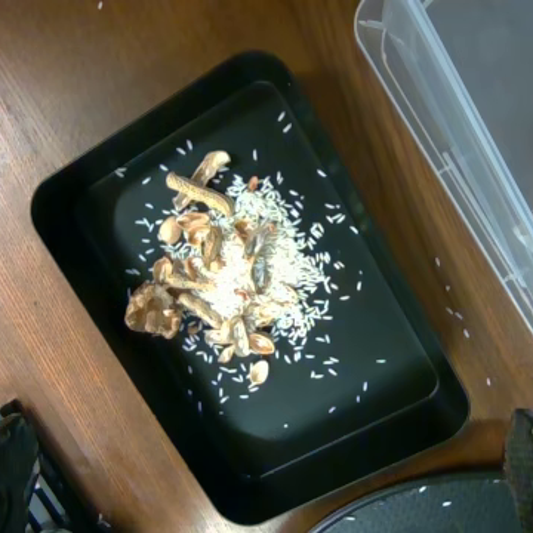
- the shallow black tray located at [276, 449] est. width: 7.6 inches
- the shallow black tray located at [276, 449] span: 11.1 inches
